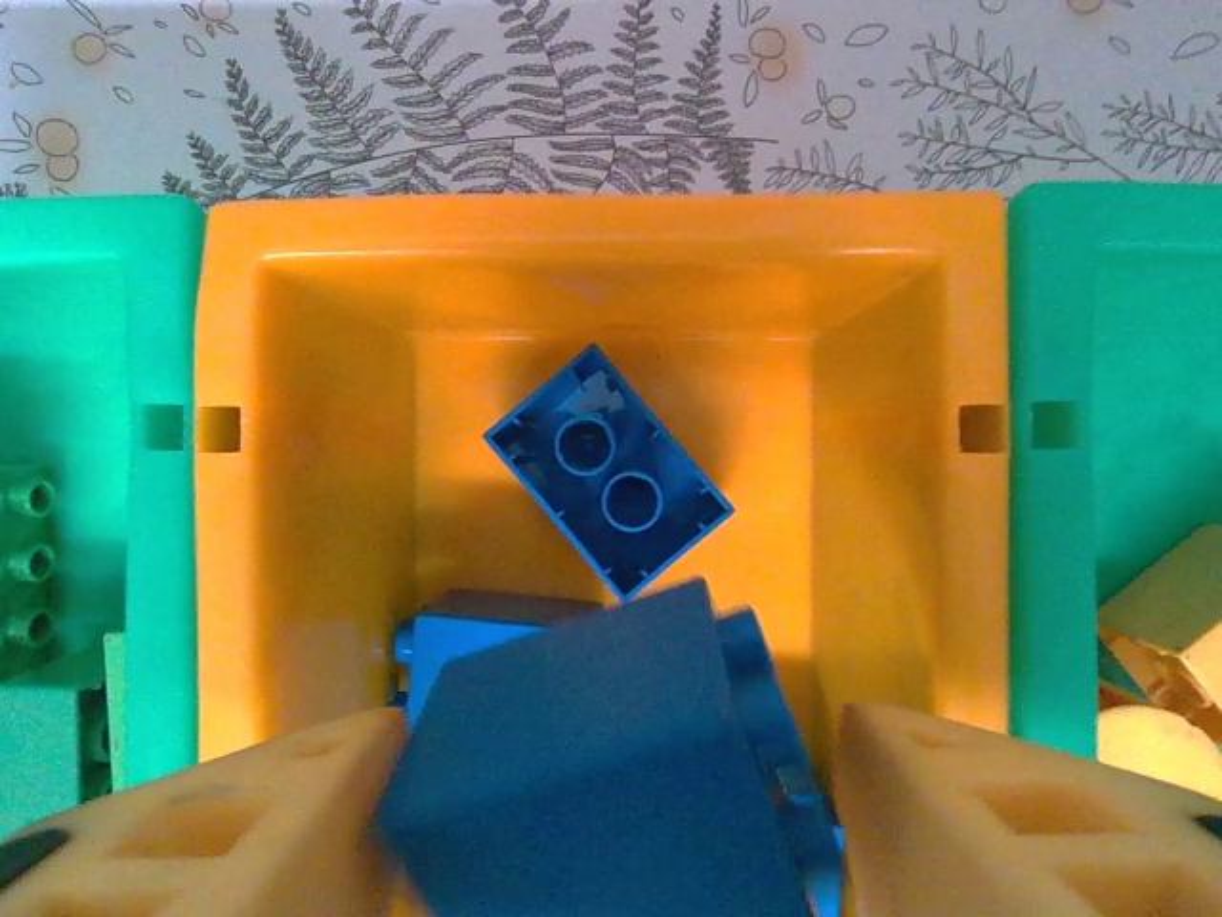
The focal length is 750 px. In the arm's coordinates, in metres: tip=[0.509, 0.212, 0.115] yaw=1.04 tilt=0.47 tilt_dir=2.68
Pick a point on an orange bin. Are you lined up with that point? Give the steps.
Orange bin: pixel (812, 342)
Spot straight below the gripper: (626, 742)
Offset right in the image ~ 0.044 m
Offset up in the image ~ 0.065 m
Image right, in the arm's axes = (cos(yaw), sin(yaw)) = (cos(1.04), sin(1.04)) = (0.506, 0.862)
Image up, in the arm's axes = (-sin(yaw), cos(yaw)) = (-0.862, 0.506)
Move = offset right * image right + offset up * image up = 0.044 * (0.506, 0.862) + 0.065 * (-0.862, 0.506) = (-0.034, 0.071) m
Target = tip + move = (0.509, 0.212) + (-0.034, 0.071) = (0.475, 0.283) m
Length of the move = sqrt((-0.034)**2 + 0.071**2) = 0.079 m
Lined up (within 0.02 m)? 0.079 >= 0.02, so no
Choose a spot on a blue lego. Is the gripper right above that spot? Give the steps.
Blue lego: pixel (592, 453)
Spot straight below the gripper: (626, 742)
Offset right in the image ~ -0.009 m
Offset up in the image ~ 0.039 m
Image right, in the arm's axes = (cos(yaw), sin(yaw)) = (cos(1.04), sin(1.04)) = (0.506, 0.862)
Image up, in the arm's axes = (-sin(yaw), cos(yaw)) = (-0.862, 0.506)
Move = offset right * image right + offset up * image up = -0.009 * (0.506, 0.862) + 0.039 * (-0.862, 0.506) = (-0.038, 0.012) m
Target = tip + move = (0.509, 0.212) + (-0.038, 0.012) = (0.471, 0.224) m
Length of the move = sqrt((-0.038)**2 + 0.012**2) = 0.040 m
Lined up (within 0.02 m)? 0.040 >= 0.02, so no
